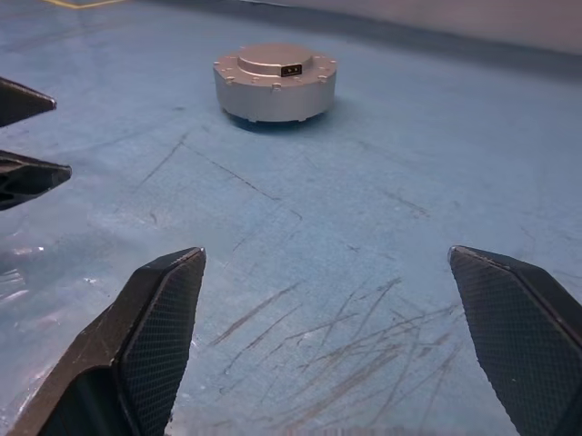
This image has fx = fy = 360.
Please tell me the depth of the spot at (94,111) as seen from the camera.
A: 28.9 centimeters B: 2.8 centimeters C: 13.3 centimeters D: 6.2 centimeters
A
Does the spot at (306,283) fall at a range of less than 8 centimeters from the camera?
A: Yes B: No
B
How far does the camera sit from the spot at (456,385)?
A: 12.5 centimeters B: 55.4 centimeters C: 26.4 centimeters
A
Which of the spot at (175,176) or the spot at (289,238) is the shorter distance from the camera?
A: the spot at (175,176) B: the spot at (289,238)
B
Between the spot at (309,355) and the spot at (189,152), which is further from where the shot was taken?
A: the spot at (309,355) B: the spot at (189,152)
B
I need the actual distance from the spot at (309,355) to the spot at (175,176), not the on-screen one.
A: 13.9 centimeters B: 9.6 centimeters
A
